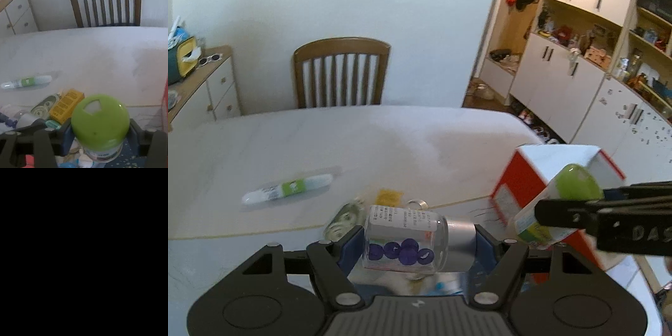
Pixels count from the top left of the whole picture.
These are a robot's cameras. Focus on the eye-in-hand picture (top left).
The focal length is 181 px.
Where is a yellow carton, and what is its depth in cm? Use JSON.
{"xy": [67, 102], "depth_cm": 34.0}
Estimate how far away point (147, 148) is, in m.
0.094
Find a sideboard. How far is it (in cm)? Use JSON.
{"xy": [8, 14], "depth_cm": 88.4}
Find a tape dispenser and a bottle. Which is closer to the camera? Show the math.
Tape dispenser: at (43, 107), depth ≈ 35.9 cm
Bottle: at (99, 125), depth ≈ 11.6 cm
Comparison: 11.6 < 35.9
Closer to the camera: bottle
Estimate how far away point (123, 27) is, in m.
0.552
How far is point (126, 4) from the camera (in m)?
1.116
